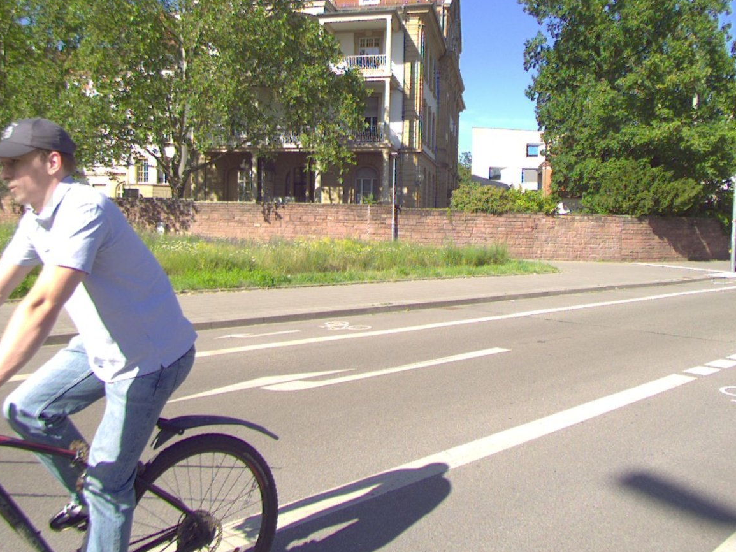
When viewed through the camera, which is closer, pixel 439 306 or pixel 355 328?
pixel 355 328

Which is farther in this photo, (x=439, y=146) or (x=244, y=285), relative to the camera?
(x=439, y=146)

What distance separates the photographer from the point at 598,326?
10939 millimetres

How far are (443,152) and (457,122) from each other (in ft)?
46.8

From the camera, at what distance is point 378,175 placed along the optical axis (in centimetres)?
4281

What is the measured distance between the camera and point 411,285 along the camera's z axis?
15.8 metres

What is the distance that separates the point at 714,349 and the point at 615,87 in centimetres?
2667

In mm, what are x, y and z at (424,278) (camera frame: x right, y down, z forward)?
(1509, 55, 17415)

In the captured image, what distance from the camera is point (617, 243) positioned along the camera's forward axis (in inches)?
1277

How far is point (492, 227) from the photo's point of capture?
3042cm

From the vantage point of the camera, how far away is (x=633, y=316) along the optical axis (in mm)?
12254

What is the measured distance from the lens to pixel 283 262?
1681cm

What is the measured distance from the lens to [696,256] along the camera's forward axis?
35.7m

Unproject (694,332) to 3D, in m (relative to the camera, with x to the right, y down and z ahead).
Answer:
(5.15, 0.84, 10.42)

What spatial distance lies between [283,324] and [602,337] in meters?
4.93

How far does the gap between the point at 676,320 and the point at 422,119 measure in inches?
1270

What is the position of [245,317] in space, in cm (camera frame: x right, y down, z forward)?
(-203, 64, 1033)

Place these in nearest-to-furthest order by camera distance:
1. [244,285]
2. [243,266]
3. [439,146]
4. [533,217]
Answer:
[244,285] < [243,266] < [533,217] < [439,146]

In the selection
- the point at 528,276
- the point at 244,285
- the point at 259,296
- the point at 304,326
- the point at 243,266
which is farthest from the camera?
the point at 528,276

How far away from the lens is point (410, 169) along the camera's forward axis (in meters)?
42.1

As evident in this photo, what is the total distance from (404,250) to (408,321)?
9704 mm

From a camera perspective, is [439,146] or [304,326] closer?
[304,326]

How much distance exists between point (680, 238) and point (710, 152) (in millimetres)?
5117
